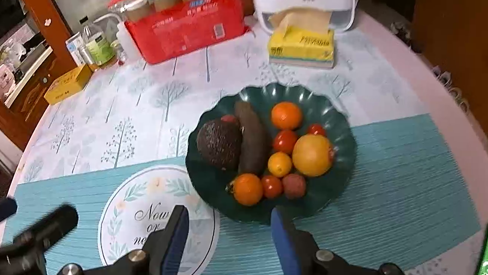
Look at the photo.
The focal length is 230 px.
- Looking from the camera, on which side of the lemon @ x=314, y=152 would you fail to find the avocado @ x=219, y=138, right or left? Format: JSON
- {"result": "right"}
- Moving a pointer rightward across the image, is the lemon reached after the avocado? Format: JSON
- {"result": "yes"}
